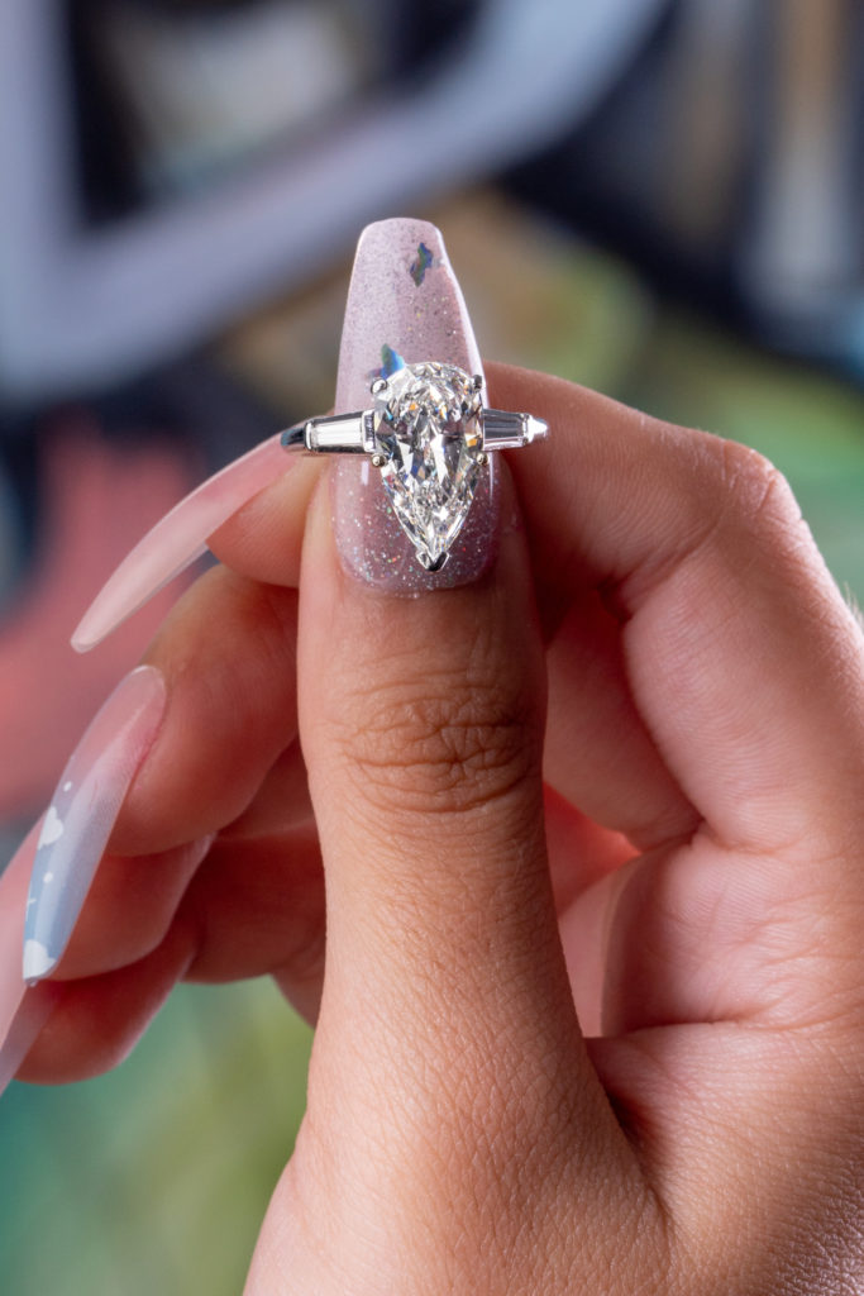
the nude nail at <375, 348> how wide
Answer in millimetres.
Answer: 12 millimetres
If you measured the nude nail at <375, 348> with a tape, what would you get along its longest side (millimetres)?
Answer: 30 millimetres
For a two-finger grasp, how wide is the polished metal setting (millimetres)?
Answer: 19 millimetres
